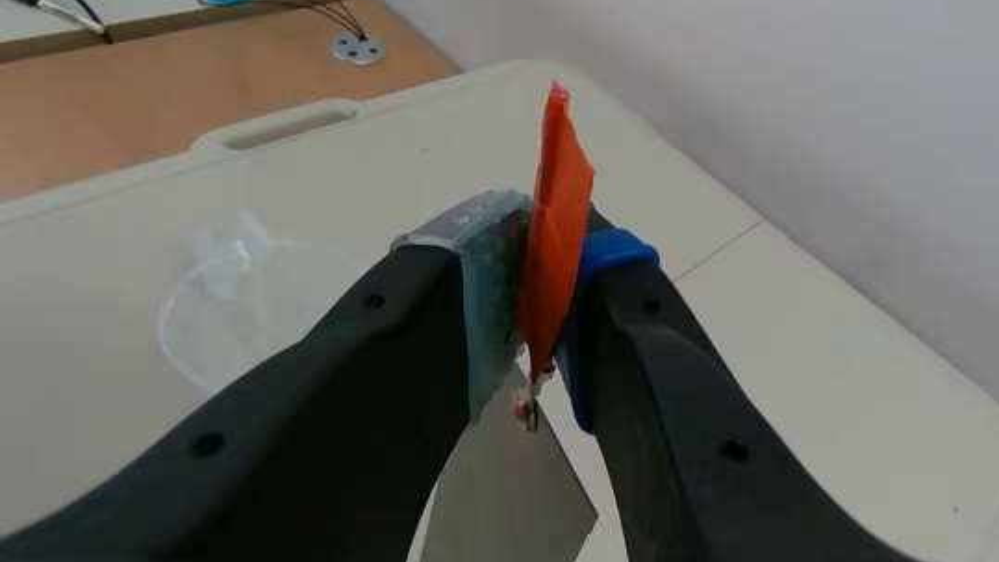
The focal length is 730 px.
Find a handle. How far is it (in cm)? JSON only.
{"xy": [303, 119], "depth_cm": 56.4}
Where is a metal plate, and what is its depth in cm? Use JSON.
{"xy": [347, 49], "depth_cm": 101.3}
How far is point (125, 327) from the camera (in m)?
0.40
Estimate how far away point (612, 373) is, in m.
0.09
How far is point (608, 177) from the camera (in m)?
0.61
